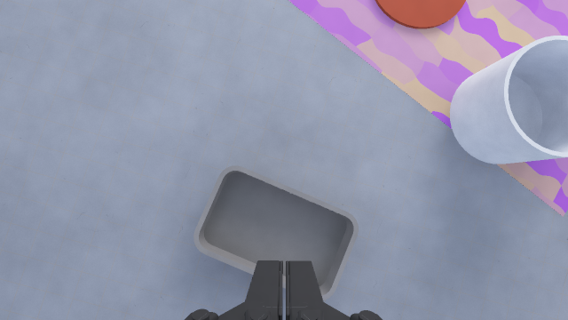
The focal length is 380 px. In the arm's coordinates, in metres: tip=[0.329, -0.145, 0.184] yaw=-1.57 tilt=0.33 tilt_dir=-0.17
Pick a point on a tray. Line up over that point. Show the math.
Tray: at (274, 227)
Where the gripper would land: (272, 227)
Offset right in the picture ≈ 0.002 m
Offset up in the picture ≈ 0.000 m
Picture right, in the arm's axes = (cos(yaw), sin(yaw)) = (cos(-1.57), sin(-1.57)) = (0.001, -1.000)
Picture up, in the arm's axes = (-sin(yaw), cos(yaw)) = (1.000, 0.001)
Move = offset right × picture right + offset up × picture up = 0.002 × (0.001, -1.000) + 0.000 × (1.000, 0.001) = (0.000, -0.002) m
Target = tip + move = (0.329, -0.145) + (0.000, -0.002) = (0.329, -0.147) m
Distance to move = √(0.000² + (-0.002)²) = 0.002 m
Lined up before moving (within 0.02 m)? 0.002 < 0.02, so yes
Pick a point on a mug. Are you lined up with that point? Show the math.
Mug: at (529, 103)
Where the gripper would land: (272, 227)
Offset right in the picture ≈ 0.230 m
Offset up in the picture ≈ 0.109 m
Picture right, in the arm's axes = (cos(yaw), sin(yaw)) = (cos(-1.57), sin(-1.57)) = (0.001, -1.000)
Picture up, in the arm's axes = (-sin(yaw), cos(yaw)) = (1.000, 0.001)
Move = offset right × picture right + offset up × picture up = 0.230 × (0.001, -1.000) + 0.109 × (1.000, 0.001) = (0.109, -0.230) m
Target = tip + move = (0.329, -0.145) + (0.109, -0.230) = (0.438, -0.375) m
Distance to move = √(0.109² + (-0.230)²) = 0.255 m
Lined up (within 0.02 m)? 0.255 ≥ 0.02, so no
